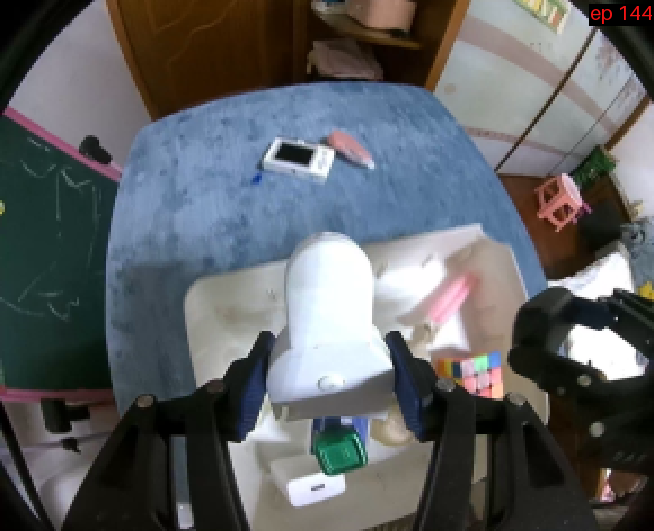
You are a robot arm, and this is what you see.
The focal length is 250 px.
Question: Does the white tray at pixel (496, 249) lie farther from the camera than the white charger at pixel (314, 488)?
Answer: Yes

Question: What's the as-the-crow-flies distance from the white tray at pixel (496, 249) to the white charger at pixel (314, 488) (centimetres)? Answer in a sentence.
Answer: Measured in 3D, the distance from the white tray at pixel (496, 249) to the white charger at pixel (314, 488) is 29.2 cm.

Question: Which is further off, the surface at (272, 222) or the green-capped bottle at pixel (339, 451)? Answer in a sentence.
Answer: For the surface at (272, 222) versus the green-capped bottle at pixel (339, 451), the deeper object is the surface at (272, 222).

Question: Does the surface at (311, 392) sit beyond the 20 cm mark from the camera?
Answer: No

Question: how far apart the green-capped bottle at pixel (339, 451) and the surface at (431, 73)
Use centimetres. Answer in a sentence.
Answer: In the real scene, the green-capped bottle at pixel (339, 451) and the surface at (431, 73) are separated by 94.9 cm, point to point.

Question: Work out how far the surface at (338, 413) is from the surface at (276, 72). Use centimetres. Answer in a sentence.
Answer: Between the surface at (338, 413) and the surface at (276, 72), the distance is 146.0 cm.

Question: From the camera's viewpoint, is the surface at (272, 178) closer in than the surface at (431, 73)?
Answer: Yes

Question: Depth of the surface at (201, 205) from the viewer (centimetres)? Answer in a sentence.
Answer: The range from the camera to the surface at (201, 205) is 29.6 cm.

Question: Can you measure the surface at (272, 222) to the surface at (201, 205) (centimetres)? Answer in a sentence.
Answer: Measured point to point, the surface at (272, 222) and the surface at (201, 205) are 10.5 cm apart.

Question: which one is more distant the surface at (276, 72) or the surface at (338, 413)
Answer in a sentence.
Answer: For the surface at (276, 72) versus the surface at (338, 413), the deeper object is the surface at (276, 72).

